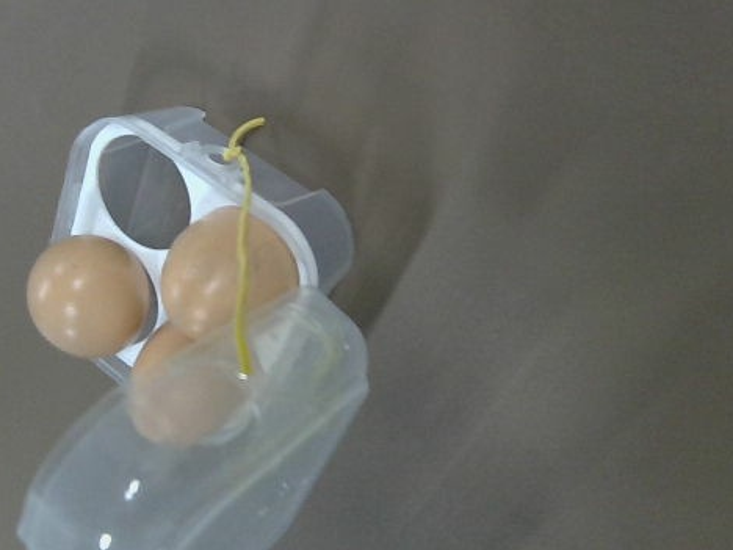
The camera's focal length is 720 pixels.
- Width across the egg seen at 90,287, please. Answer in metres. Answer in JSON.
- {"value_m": 0.04}
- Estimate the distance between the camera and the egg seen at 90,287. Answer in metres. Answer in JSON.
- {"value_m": 0.25}
